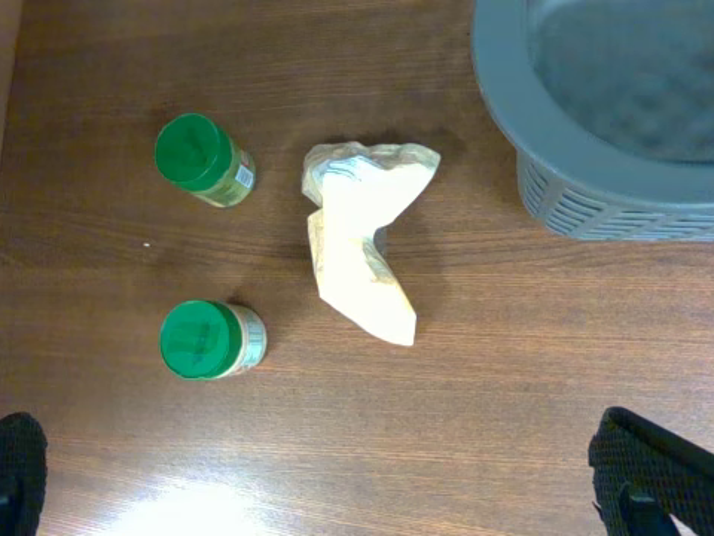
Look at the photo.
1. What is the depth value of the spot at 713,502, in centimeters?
6.5cm
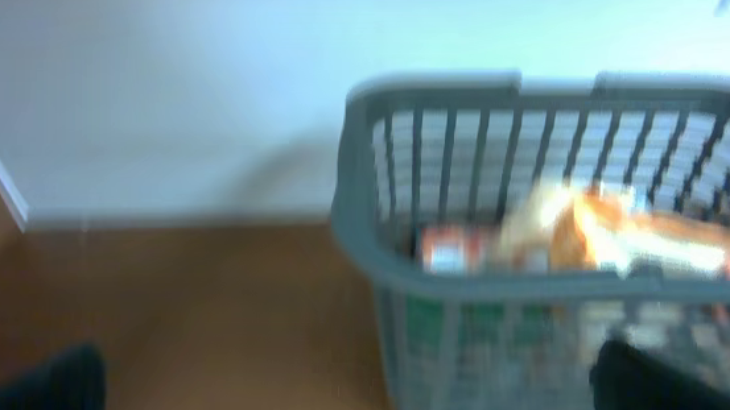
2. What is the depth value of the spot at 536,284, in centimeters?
22.2cm
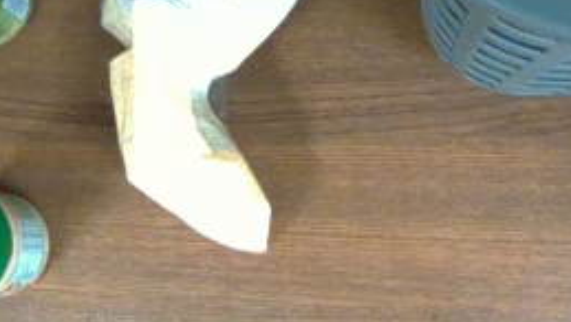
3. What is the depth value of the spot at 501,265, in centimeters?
43.4cm
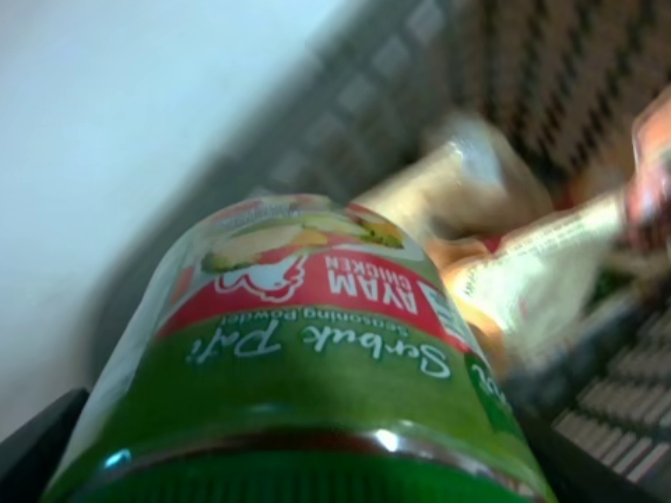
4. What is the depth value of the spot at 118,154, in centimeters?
41.6cm
